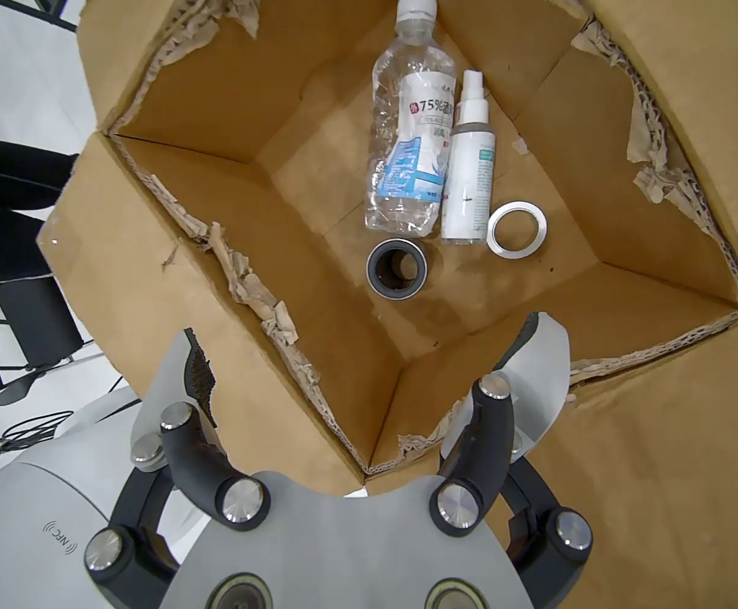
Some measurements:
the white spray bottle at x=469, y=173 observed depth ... 24 centimeters.
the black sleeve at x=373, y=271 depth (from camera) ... 25 centimeters.
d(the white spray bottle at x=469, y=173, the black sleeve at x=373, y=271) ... 11 centimeters.
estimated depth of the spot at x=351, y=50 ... 26 centimeters.
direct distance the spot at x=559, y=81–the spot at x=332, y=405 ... 24 centimeters.
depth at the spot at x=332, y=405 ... 20 centimeters.
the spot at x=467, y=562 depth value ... 5 centimeters.
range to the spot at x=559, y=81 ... 15 centimeters.
